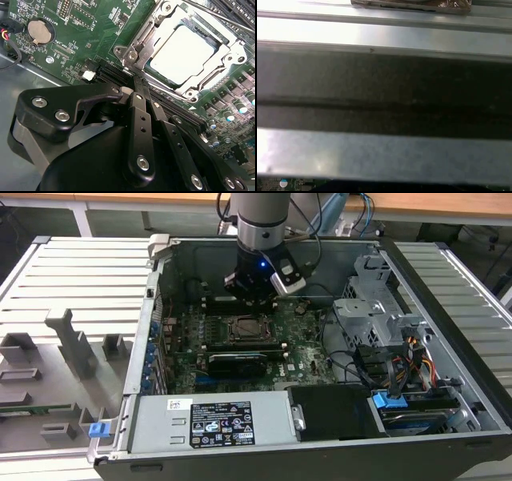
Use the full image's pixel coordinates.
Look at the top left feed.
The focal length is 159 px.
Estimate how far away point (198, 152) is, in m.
0.096
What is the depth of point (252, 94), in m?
0.157
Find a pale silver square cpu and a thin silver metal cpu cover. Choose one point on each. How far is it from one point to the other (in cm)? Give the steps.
Pale silver square cpu: at (181, 54), depth ≈ 13.3 cm
Thin silver metal cpu cover: at (230, 51), depth ≈ 13.0 cm
Difference in the image plane ≈ 4.0 cm
Depth difference = 13.3 - 13.0 = 0.3 cm
Straight-line distance = √(difference in the image plane² + depth difference²) = √(4.0² + 0.3²) = 4.0 cm
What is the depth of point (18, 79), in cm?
14.4
